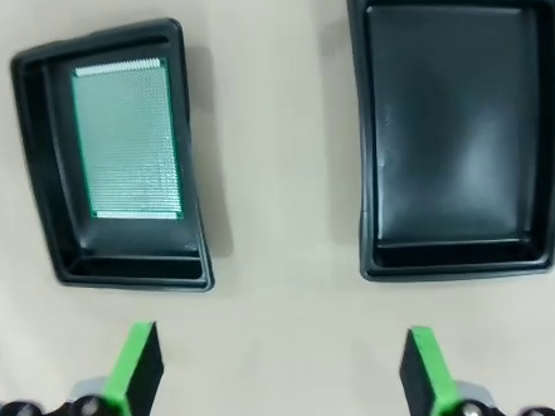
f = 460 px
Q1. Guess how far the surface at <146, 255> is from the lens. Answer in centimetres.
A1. 35.0 cm

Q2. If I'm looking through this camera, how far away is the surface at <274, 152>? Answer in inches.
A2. 12.1 in

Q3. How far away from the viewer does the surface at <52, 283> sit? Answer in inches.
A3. 15.0 in

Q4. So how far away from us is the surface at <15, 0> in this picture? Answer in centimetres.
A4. 29.0 cm

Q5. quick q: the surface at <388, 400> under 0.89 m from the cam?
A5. Yep

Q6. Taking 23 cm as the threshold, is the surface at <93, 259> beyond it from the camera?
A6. Yep

